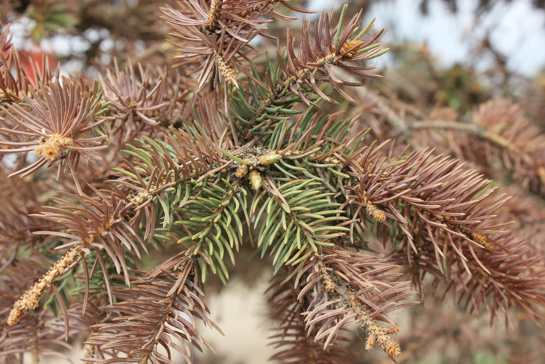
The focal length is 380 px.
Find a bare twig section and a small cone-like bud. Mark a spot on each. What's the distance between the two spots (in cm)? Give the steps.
Bare twig section: pixel (473, 131), depth ≈ 29.4 cm
Small cone-like bud: pixel (53, 147), depth ≈ 12.6 cm
Gap across the image ≈ 22.9 cm
Depth gap = 29.4 − 12.6 = 16.8 cm
Total distance = √(gap across the image² + depth gap²) = √(22.9² + 16.8²) = 28.4 cm
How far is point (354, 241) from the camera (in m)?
0.165
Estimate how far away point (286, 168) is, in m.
0.163
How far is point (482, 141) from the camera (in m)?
0.297
